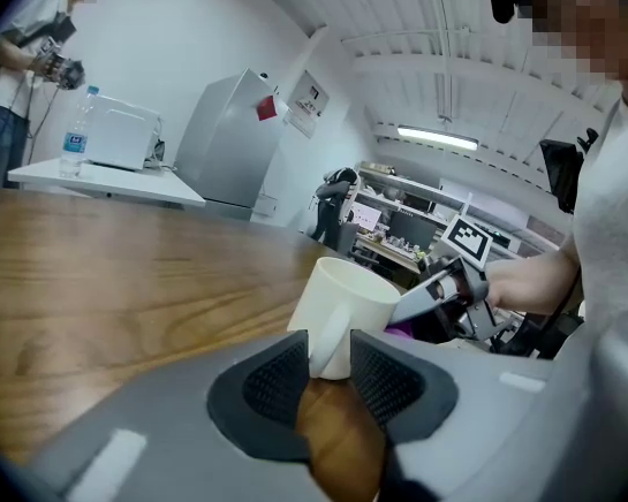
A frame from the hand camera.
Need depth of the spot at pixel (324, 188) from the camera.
Close to 1.382 metres.
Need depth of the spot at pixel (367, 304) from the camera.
Close to 0.114 metres.
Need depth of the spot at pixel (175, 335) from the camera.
Close to 0.120 metres.
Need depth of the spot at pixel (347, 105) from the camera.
Close to 2.001 metres.
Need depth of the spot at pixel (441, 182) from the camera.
Close to 2.820 metres.
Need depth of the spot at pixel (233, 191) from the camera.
Close to 1.123 metres.
